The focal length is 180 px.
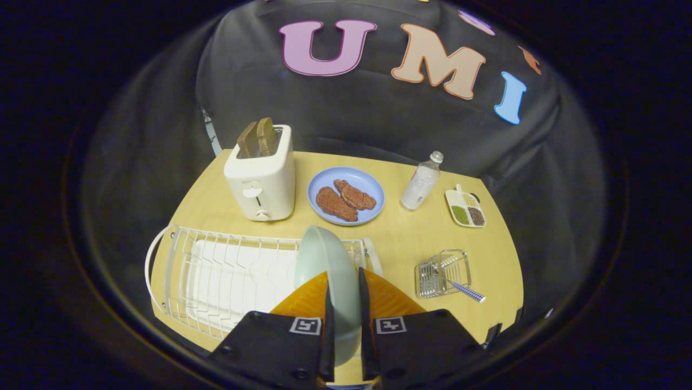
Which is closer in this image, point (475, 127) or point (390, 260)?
point (390, 260)

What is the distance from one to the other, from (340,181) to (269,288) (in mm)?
353

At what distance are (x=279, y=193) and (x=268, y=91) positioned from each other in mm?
470

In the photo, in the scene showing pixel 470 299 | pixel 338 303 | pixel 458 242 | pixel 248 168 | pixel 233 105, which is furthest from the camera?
pixel 233 105

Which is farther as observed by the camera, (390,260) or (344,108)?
(344,108)

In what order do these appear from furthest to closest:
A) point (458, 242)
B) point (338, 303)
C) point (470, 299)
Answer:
point (458, 242) > point (470, 299) > point (338, 303)

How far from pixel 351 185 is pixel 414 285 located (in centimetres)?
33.4

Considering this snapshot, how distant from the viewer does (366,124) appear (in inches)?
23.17

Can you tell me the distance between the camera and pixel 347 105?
20.66 inches

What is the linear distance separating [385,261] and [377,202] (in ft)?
0.57

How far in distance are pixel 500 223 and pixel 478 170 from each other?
0.31m

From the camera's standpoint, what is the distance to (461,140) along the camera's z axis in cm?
57.1

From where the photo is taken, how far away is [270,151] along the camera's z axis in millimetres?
327

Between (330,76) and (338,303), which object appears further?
(330,76)

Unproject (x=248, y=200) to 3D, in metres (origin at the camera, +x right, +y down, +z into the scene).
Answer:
(-0.198, -0.005, 0.308)

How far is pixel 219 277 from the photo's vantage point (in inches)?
9.98

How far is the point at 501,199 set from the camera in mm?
719

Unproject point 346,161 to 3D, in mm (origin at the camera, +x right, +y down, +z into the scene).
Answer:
(-9, -157, 576)

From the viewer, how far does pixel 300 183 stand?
0.48m

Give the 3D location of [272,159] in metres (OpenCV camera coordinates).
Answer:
(-0.141, -0.089, 0.293)

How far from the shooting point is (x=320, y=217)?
412 mm

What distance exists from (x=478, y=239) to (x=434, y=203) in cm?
20.1

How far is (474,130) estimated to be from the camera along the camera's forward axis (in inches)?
20.31
